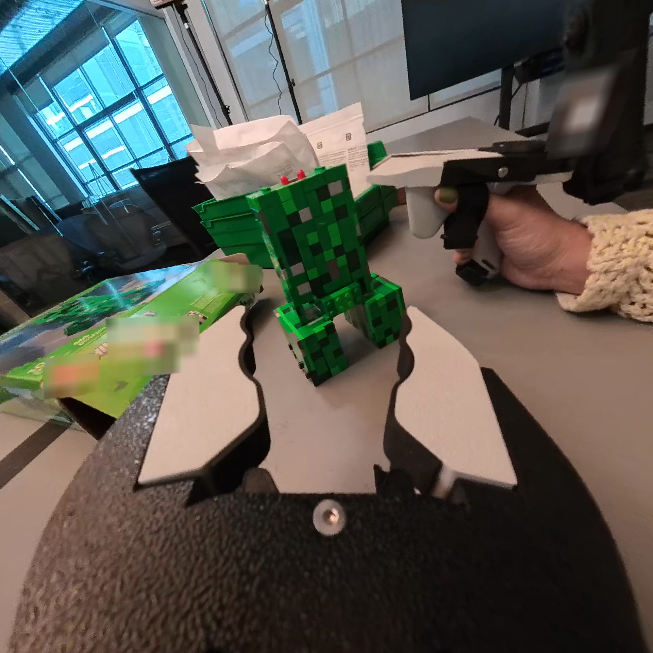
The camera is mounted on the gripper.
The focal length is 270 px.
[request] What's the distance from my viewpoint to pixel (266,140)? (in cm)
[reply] roughly 32.6cm
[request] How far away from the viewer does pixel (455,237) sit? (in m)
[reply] roughly 0.213m
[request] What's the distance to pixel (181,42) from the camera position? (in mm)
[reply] roughly 3060mm
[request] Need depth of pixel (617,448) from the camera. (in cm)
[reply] roughly 13.5cm
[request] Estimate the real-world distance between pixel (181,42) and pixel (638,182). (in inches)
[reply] roughly 180.5in
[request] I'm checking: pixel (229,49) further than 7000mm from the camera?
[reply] no
